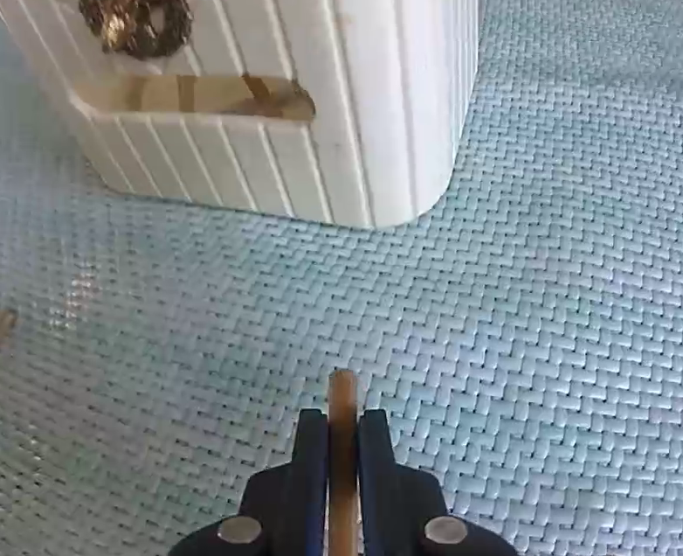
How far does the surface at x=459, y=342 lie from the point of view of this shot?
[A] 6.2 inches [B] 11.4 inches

A

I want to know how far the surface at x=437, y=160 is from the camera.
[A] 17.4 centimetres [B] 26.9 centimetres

A

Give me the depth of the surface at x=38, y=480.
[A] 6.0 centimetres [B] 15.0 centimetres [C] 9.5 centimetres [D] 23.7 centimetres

B

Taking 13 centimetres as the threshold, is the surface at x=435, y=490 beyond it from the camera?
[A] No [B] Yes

A

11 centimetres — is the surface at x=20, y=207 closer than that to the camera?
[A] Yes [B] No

B

